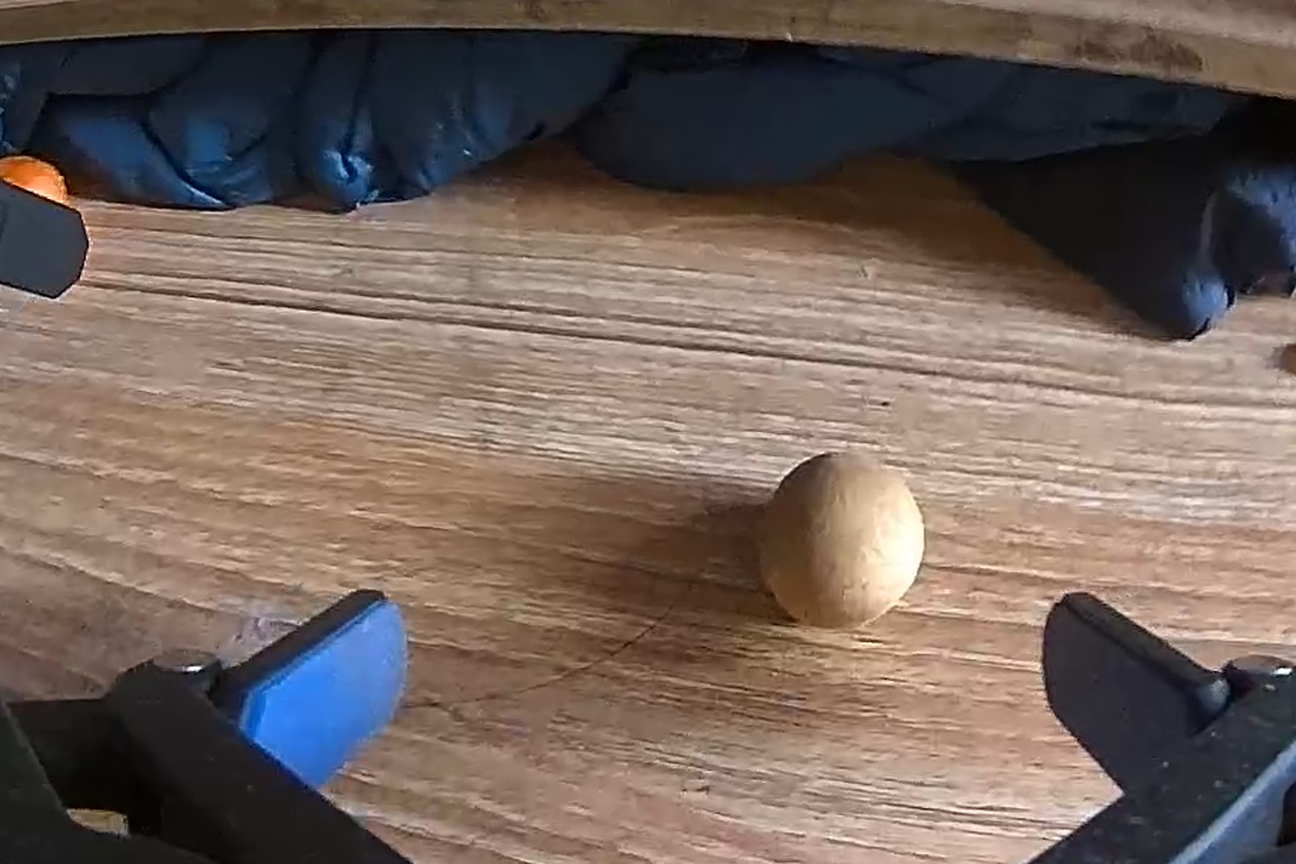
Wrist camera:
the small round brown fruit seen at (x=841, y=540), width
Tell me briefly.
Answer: Something like 2.7 centimetres.
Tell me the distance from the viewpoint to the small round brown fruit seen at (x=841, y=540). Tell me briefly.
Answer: Estimated at 16.3 centimetres.
